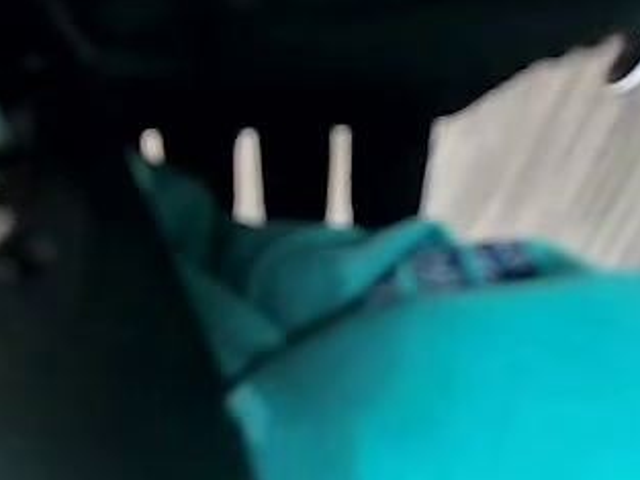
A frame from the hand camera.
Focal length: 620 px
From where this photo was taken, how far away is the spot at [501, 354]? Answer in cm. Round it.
8 cm
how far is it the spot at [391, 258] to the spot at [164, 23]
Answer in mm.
47 mm
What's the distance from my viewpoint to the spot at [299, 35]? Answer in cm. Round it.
6 cm
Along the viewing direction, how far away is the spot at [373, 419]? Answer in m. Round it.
0.07 m
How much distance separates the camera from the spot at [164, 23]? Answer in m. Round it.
0.06 m
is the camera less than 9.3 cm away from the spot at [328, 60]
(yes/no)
yes
